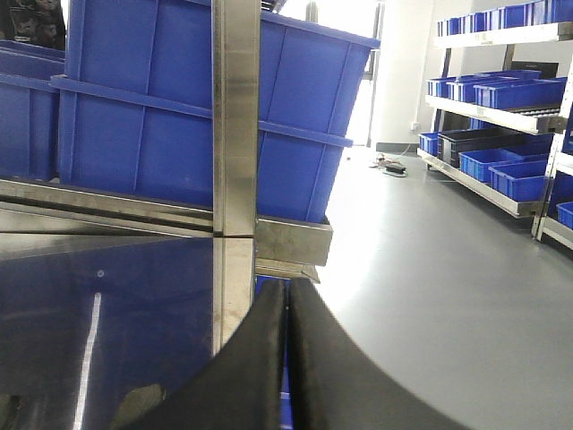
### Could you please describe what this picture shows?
It shows an indoor storage area with large blue bins behind a metal post on the left, a grey floor, and a rack of smaller, mostly blue bins on the right, with a dark gripper part in the foreground.

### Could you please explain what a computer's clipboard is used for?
It temporarily holds copied or cut content so that it can be pasted somewhere else.

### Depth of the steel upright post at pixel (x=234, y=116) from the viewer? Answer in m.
0.623 m

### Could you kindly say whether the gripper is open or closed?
I can't tell for sure, because only a dark, narrow part of it is visible at the bottom of the photo.

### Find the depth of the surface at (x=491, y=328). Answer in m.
2.071 m

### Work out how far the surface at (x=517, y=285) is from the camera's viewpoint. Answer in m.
2.473 m

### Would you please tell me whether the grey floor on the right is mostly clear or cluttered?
Mostly clear.

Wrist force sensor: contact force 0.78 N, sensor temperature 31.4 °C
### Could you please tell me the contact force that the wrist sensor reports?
The wrist sensor reports a contact force of 0.78 N.

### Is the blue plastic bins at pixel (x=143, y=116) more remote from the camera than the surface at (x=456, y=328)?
nope

